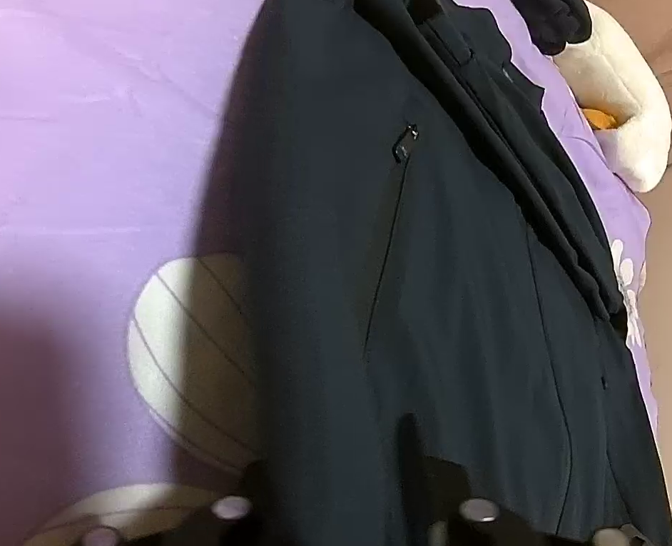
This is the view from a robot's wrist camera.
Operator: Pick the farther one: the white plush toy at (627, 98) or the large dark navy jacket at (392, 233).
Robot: the white plush toy
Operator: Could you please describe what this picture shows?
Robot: The picture shows a dark garment with a zipper lying on a purple patterned sheet, with a white plush-looking object near the upper right corner and parts of a gripper along the bottom edge.
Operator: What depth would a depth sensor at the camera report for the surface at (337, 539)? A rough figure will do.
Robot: 7 centimetres
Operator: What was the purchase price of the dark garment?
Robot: The price of the garment cannot be determined from the photo.
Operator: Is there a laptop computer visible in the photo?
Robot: No, there is no laptop computer visible in the photo.
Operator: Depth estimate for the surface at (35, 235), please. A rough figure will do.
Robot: 9 centimetres
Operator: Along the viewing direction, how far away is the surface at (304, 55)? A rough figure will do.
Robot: 18 centimetres
